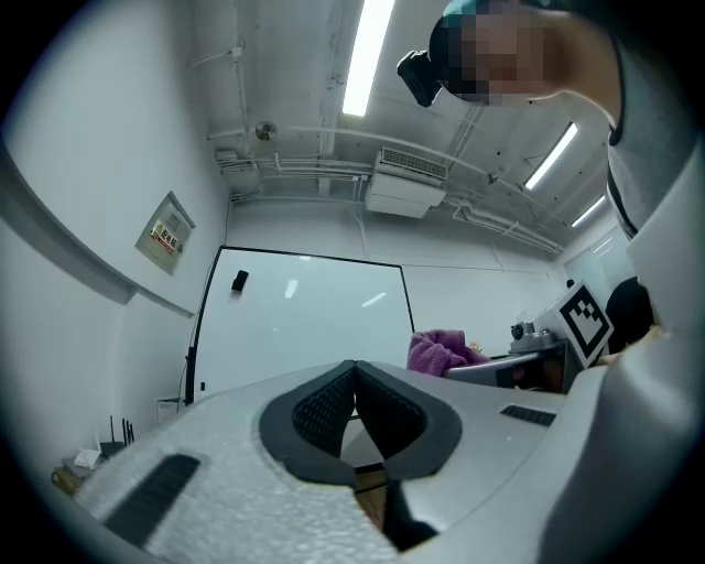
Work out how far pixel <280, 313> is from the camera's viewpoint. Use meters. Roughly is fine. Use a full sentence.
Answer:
From the viewpoint of this photo, pixel <280, 313> is 0.80 meters away.
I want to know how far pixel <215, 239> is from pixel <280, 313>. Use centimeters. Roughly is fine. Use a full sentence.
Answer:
Measured point to point, pixel <215, 239> and pixel <280, 313> are 159 centimeters apart.
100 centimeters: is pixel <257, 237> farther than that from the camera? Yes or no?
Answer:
Yes.
